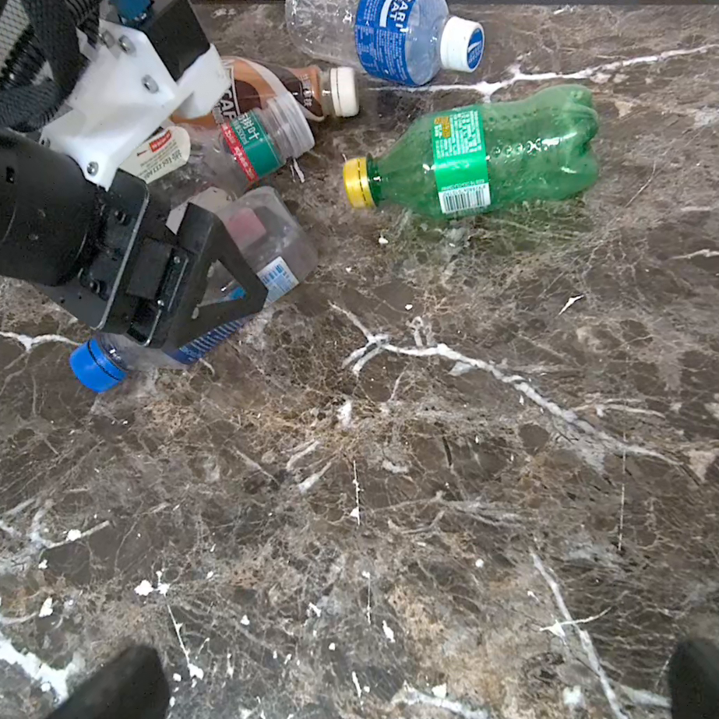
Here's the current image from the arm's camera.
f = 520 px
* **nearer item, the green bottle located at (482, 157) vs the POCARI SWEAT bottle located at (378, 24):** The green bottle
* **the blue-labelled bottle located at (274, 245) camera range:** 13.5 inches
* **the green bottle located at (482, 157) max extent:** 6.1 inches
